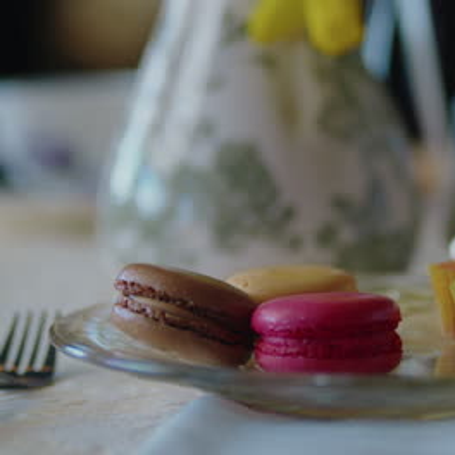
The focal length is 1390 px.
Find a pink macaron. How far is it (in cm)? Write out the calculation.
Pixel: (328, 333)
Edge pixels: (252, 328), (397, 333)
Size in the image = sqrt((397 - 252)**2 + (333 - 328)**2) = 145 px
Actual size ~ 4.3 cm
Depth = focal length * actual size / size in the image = 1390 * 4.3 / 145 = 41.2 cm
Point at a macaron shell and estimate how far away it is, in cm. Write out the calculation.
Pixel: (324, 314)
Edge pixels: (252, 319), (398, 311)
Size in the image = sqrt((398 - 252)**2 + (319 - 311)**2) = 146 px
Actual size ~ 4.3 cm
Depth = focal length * actual size / size in the image = 1390 * 4.3 / 146 = 40.9 cm
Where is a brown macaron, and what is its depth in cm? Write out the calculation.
Pixel: (185, 314)
Edge pixels: (116, 288), (252, 338)
Size in the image = sqrt((252 - 116)**2 + (338 - 288)**2) = 145 px
Actual size ~ 4.4 cm
Depth = focal length * actual size / size in the image = 1390 * 4.4 / 145 = 42.2 cm
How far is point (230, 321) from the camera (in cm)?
42.1
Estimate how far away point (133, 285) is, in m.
0.428
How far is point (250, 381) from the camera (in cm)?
36.8
